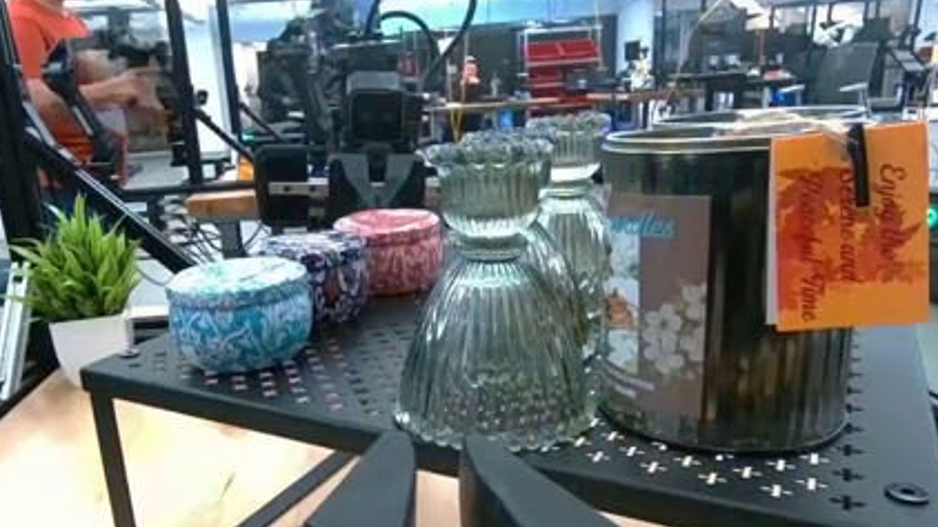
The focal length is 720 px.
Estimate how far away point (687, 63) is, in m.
3.351
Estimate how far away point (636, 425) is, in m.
0.227
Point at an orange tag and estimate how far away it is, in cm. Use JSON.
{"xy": [850, 252], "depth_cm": 18.1}
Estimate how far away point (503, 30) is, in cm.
331.4
